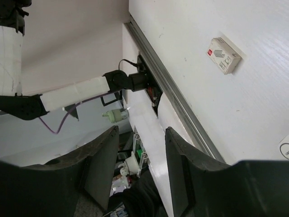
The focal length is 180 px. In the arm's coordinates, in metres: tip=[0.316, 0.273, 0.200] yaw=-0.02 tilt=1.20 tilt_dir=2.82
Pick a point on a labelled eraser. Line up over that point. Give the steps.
Labelled eraser: at (223, 55)
Going straight down, the gripper lands at: (288, 90)
Gap right in the picture ~ -0.096 m
Gap up in the picture ~ 0.015 m
Picture right, in the arm's axes = (cos(yaw), sin(yaw)) = (cos(-0.02), sin(-0.02)) = (1.000, -0.020)
Picture up, in the arm's axes = (-sin(yaw), cos(yaw)) = (0.020, 1.000)
Move = gap right * picture right + gap up * picture up = -0.096 * (1.000, -0.020) + 0.015 * (0.020, 1.000) = (-0.096, 0.017) m
New position = tip + move = (0.316, 0.273) + (-0.096, 0.017) = (0.220, 0.290) m
Length of the move = sqrt((-0.096)**2 + 0.017**2) = 0.097 m
Lined up before the move (within 0.02 m)? 0.097 >= 0.02, so no
